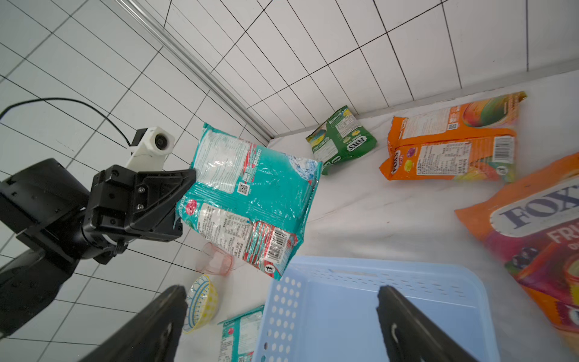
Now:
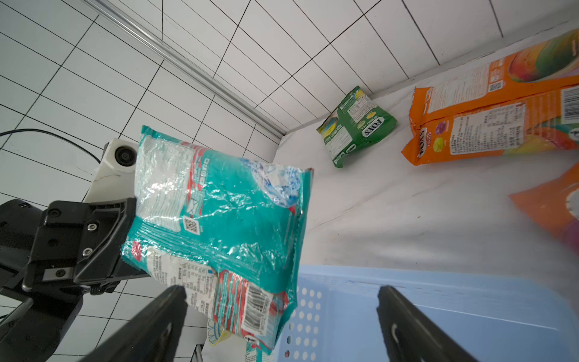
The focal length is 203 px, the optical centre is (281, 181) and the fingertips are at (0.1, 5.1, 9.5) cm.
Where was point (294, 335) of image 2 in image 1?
[275, 317]
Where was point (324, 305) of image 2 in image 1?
[302, 294]
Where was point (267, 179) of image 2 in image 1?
[297, 164]
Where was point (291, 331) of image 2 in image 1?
[273, 313]
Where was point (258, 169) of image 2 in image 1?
[292, 158]
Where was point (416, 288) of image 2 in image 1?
[384, 274]
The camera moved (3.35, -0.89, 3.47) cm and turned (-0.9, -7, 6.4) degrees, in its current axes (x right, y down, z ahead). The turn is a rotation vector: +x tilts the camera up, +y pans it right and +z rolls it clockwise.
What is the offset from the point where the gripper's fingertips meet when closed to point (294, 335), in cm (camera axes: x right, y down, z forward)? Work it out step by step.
Same point in image 1: (275, 317)
Lens distortion: small
Corrected for the turn = (275, 317) rotated by (0.9, 7, -6.4) degrees = (315, 312)
Shift in y = 312 − 335 = -23 px
Pixels from centre = 312 − 181 = 131 px
Depth = (focal length × move down − pixels from centre × move ahead) / shift = (203 × (-0.89) − 131 × 3.47) / (-23) = (-180.67 − 454.57) / (-23) = -635.24 / (-23) = 27.6 cm
Right of the camera ≈ 1.8 cm
Down from the camera ≈ 19.5 cm
From the fingertips = (right, down, depth) − fingertips = (1.8, 19.5, 27.6) − (0.1, 5.1, 9.5) = (1.7, 14.4, 18.1) cm
Between the fingers? no
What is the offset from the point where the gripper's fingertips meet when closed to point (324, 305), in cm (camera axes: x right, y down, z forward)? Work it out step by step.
Same point in image 1: (302, 294)
Lens distortion: small
Corrected for the turn = (302, 294) rotated by (0.9, 7, -6.4) degrees = (340, 288)
Shift in y = 288 − 305 = -17 px
Pixels from centre = 288 − 181 = 107 px
Depth = (focal length × move down − pixels from centre × move ahead) / shift = (203 × (-0.89) − 107 × 3.47) / (-17) = (-180.67 − 371.29) / (-17) = -551.96 / (-17) = 32.5 cm
Right of the camera ≈ 6.9 cm
Down from the camera ≈ 18.7 cm
From the fingertips = (right, down, depth) − fingertips = (6.9, 18.7, 32.5) − (0.1, 5.1, 9.5) = (6.8, 13.6, 23.0) cm
Between the fingers? no
